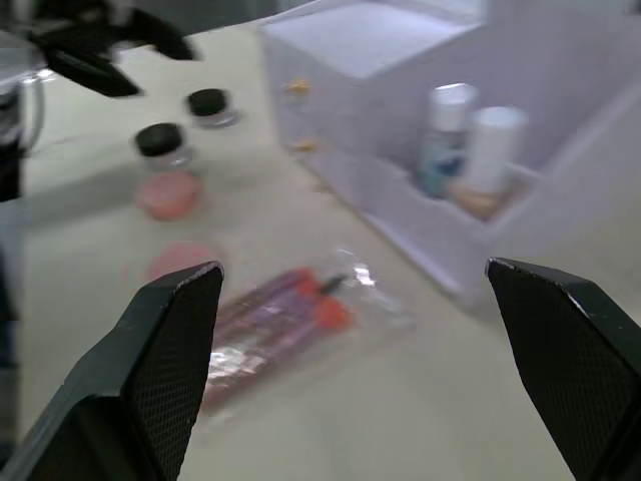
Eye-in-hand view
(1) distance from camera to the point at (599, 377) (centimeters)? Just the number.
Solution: 6.2
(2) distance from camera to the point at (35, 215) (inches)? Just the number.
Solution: 14.5
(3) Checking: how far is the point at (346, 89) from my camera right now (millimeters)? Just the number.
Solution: 259
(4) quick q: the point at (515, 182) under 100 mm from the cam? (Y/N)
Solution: N.
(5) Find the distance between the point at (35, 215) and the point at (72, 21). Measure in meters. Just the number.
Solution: 0.183
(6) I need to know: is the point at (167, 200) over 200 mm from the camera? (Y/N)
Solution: Y.
